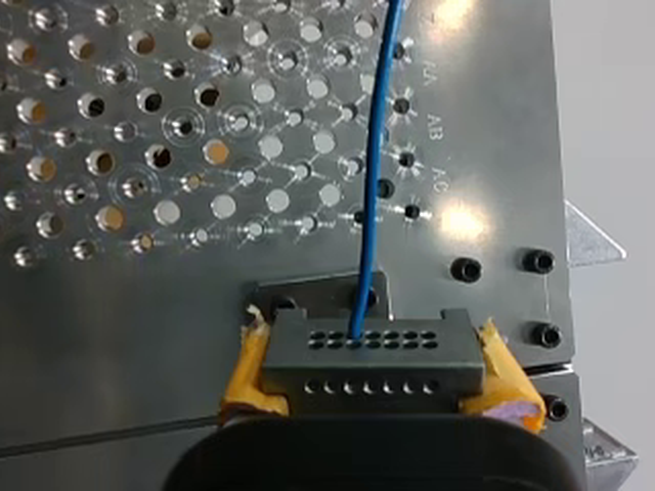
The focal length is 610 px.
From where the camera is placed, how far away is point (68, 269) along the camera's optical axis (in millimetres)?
227

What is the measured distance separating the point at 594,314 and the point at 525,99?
0.351 feet

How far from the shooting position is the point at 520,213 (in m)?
0.240

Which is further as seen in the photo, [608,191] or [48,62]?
[608,191]

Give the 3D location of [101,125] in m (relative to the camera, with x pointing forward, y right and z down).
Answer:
(0.225, -0.080, -0.042)

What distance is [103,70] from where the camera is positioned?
22.4 centimetres

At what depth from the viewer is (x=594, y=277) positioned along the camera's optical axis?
0.892 ft

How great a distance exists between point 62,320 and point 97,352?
1.7cm

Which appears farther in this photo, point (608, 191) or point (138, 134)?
point (608, 191)

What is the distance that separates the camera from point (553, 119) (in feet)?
0.781

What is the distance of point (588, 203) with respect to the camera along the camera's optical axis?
0.868 feet

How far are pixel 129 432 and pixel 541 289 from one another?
0.551 feet

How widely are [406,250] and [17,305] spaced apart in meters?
0.142

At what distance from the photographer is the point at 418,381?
0.377ft

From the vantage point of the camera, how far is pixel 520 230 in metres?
0.240

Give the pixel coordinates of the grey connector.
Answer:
[371, 354]

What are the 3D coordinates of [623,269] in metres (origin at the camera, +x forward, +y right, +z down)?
(0.272, 0.134, 0.011)
